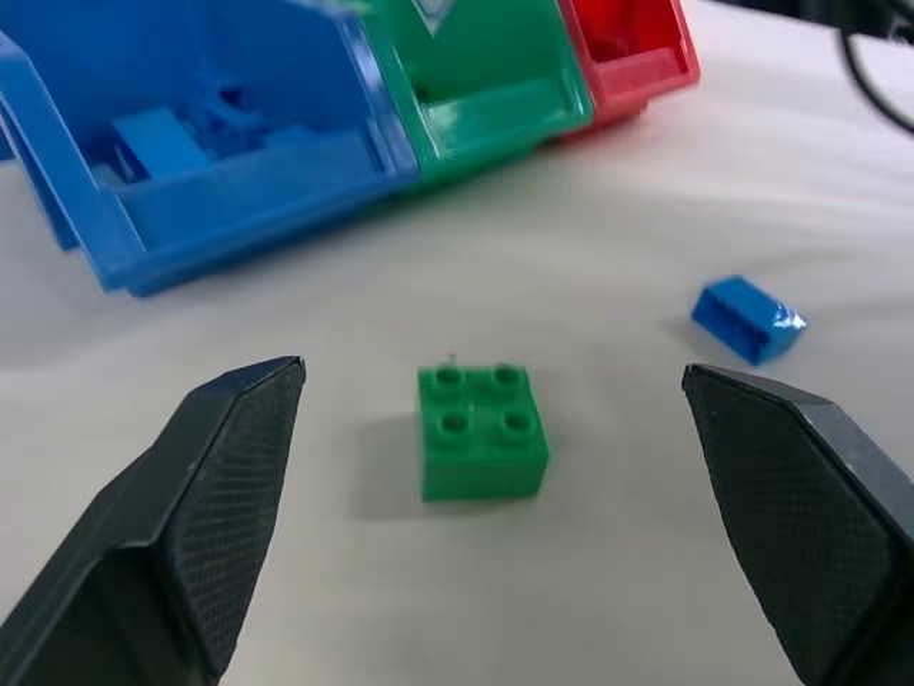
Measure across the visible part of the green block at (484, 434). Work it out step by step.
Physical span ≈ 3.5 cm
Edge pixels: (482, 368), (487, 499)
Apparent span = √((487 - 482)² + (499 - 368)²) = 131 px
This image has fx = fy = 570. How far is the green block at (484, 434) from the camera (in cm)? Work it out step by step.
Depth = focal length · physical span / apparent span = 570 · 3.5 / 131 = 15.2 cm
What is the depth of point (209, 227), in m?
0.183
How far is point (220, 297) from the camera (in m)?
0.198
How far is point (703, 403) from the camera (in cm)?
9.7
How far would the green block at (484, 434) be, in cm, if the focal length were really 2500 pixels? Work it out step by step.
Depth = focal length · physical span / apparent span = 2500 · 3.5 / 131 = 66.8 cm
